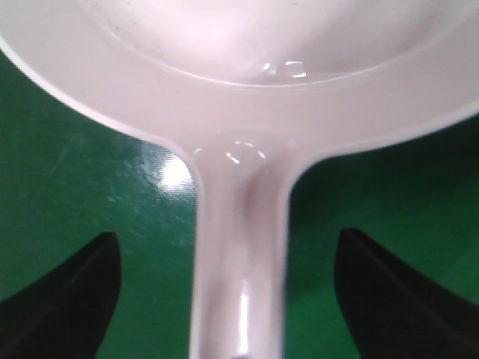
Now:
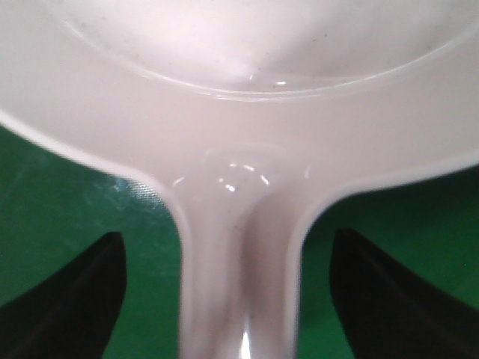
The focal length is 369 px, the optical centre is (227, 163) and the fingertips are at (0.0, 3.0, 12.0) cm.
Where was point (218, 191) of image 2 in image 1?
[226, 161]
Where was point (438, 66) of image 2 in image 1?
[415, 63]
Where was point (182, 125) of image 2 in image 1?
[201, 110]
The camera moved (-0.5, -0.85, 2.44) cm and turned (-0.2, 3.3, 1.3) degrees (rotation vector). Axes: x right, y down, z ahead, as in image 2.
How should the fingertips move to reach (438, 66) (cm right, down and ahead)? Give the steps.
Match in image 1: (415, 63)
Lens distortion: small
With the camera's turn undone = (415, 63) rotated by (0.2, -3.3, -1.3) degrees = (387, 60)
Parallax in x = 387 - 438 = -51 px
Pixels from centre = 387 - 227 = 160 px
Depth = (focal length * move right - pixels from centre * move ahead) / parallax = (369 * (-0.5) - 160 * 2.44) / (-51) = (-184.5 - 390.4) / (-51) = -574.9 / (-51) = 11.3 cm
Right of the camera = (x - centre x) * depth / focal length = (438 - 227) * 11.3 / 369 = 6.5 cm
Down from the camera = (y - centre y) * depth / focal length = (66 - 163) * 11.3 / 369 = -3.0 cm
Offset = (right, down, depth) - fingertips = (6.5, -3.0, 11.3) - (0.0, 3.0, 12.0) = (6.5, -6.0, -0.7) cm
Between the fingers? no
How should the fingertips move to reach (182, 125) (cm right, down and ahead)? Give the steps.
Match in image 1: (201, 110)
Lens distortion: small
With the camera's turn undone = (201, 110) rotated by (0.2, -3.3, -1.3) degrees = (178, 109)
Parallax in y = 109 - 125 = -16 px
Pixels from centre = 109 - 163 = -54 px
Depth = (focal length * move down - pixels from centre * move ahead) / parallax = (369 * (-0.85) - (-54) * 2.44) / (-16) = (-313.65 - (-131.76)) / (-16) = -181.89 / (-16) = 11.4 cm
Right of the camera = (x - centre x) * depth / focal length = (182 - 227) * 11.4 / 369 = -1.4 cm
Down from the camera = (y - centre y) * depth / focal length = (125 - 163) * 11.4 / 369 = -1.2 cm
Offset = (right, down, depth) - fingertips = (-1.4, -1.2, 11.4) - (0.0, 3.0, 12.0) = (-1.4, -4.2, -0.6) cm
Between the fingers? no
